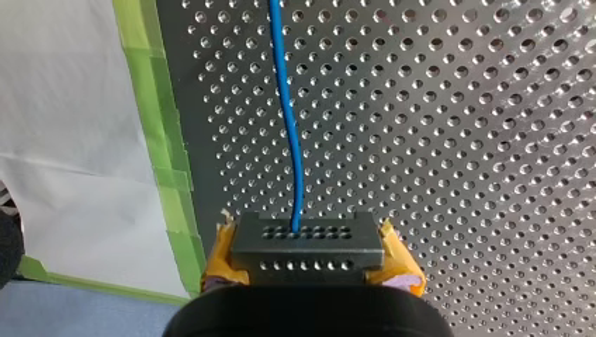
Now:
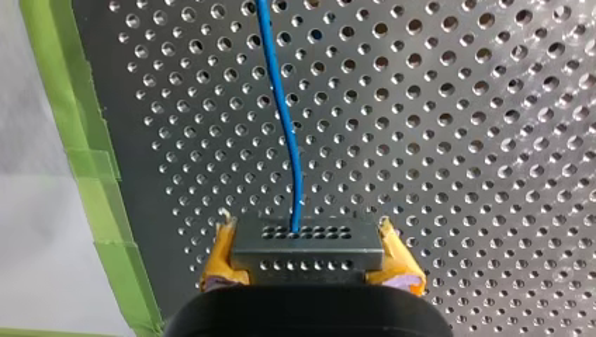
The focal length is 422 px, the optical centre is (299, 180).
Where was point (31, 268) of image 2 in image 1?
[114, 242]
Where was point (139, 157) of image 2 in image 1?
[209, 178]
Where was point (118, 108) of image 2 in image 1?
[197, 144]
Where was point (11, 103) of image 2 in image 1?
[113, 128]
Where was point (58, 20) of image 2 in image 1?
[157, 79]
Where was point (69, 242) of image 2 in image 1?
[147, 228]
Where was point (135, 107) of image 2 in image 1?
[210, 145]
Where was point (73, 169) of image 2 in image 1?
[157, 180]
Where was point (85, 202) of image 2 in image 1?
[163, 203]
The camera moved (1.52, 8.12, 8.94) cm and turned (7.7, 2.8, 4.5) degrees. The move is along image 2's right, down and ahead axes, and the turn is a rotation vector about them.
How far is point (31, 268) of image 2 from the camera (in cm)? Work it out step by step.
In image 1: (114, 242)
Lens distortion: small
With the camera's turn undone = (114, 242) rotated by (-7.7, -2.8, -4.5) degrees = (90, 320)
Parallax in x = 90 - 31 = 59 px
Pixels from centre = 90 - 299 = -209 px
Depth = (focal length * move right - pixels from centre * move ahead) / parallax = (422 * 1.52 - (-209) * 8.94) / 59 = (641.44 - (-1868.46)) / 59 = 2509.9 / 59 = 42.5 cm
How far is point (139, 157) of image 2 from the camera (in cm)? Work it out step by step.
In image 1: (209, 178)
Lens distortion: small
With the camera's turn undone = (209, 178) rotated by (-7.7, -2.8, -4.5) degrees = (189, 243)
Parallax in y = 243 - 157 = 86 px
Pixels from centre = 243 - 180 = 63 px
Depth = (focal length * move down - pixels from centre * move ahead) / parallax = (422 * 8.12 - 63 * 8.94) / 86 = (3426.64 - 563.22) / 86 = 2863.42 / 86 = 33.3 cm
